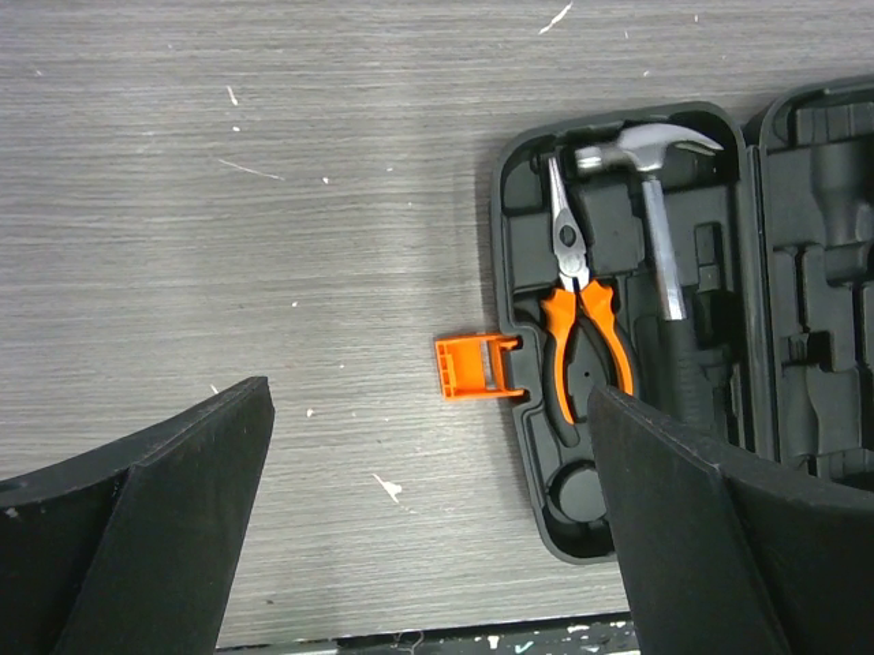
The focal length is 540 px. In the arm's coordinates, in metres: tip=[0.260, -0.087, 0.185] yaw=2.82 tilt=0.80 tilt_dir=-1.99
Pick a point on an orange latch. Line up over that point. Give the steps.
Orange latch: at (471, 370)
Going straight down, the gripper lands at: (400, 333)
Offset right in the image ≈ 0.042 m
Offset up in the image ≈ -0.021 m
Image right, in the arm's axes = (cos(yaw), sin(yaw)) = (cos(2.82), sin(2.82)) = (-0.949, 0.316)
Image up, in the arm's axes = (-sin(yaw), cos(yaw)) = (-0.316, -0.949)
Move = offset right × image right + offset up × image up = 0.042 × (-0.949, 0.316) + (-0.021) × (-0.316, -0.949) = (-0.033, 0.033) m
New position = tip + move = (0.260, -0.087) + (-0.033, 0.033) = (0.227, -0.054) m
Distance to move = √((-0.033)² + 0.033²) = 0.047 m
Lined up before the move (within 0.02 m)? 0.047 ≥ 0.02, so no
